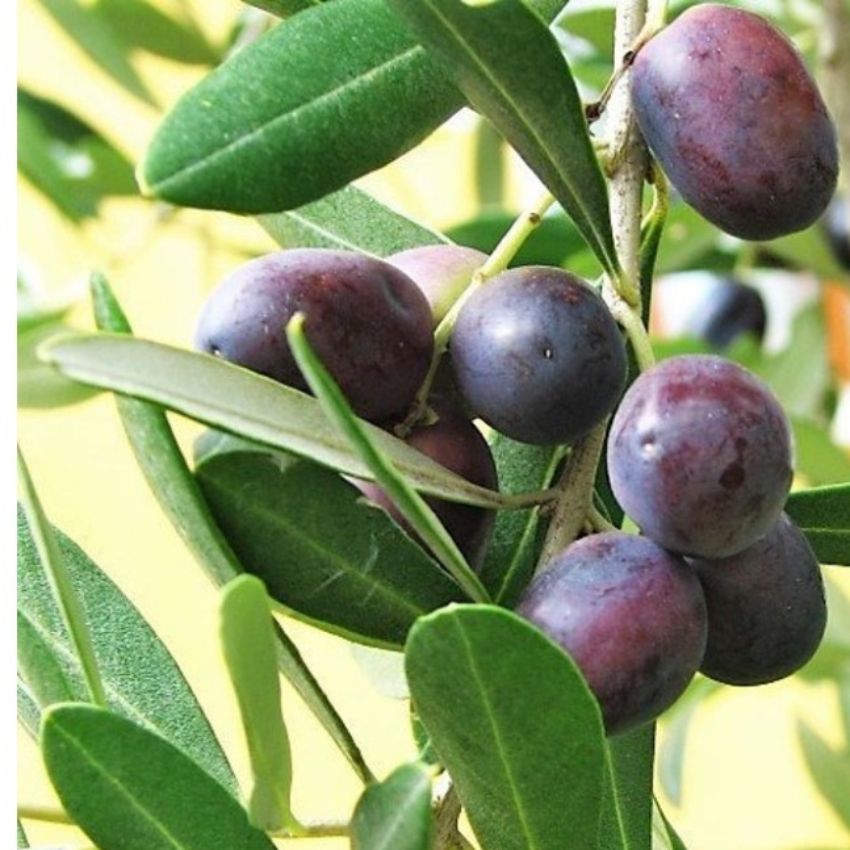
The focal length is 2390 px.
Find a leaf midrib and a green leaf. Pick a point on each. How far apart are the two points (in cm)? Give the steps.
Leaf midrib: pixel (510, 782), depth ≈ 22.9 cm
Green leaf: pixel (201, 520), depth ≈ 22.2 cm
Offset across the image ≈ 3.8 cm
Depth offset = 22.9 − 22.2 = 0.7 cm
Distance = √(offset across the image² + depth offset²) = √(3.8² + 0.7²) = 3.9 cm
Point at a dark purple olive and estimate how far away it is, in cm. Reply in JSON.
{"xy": [334, 325], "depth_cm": 22.6}
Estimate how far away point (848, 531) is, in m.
0.261
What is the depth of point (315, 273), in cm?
22.9
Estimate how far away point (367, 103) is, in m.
0.234
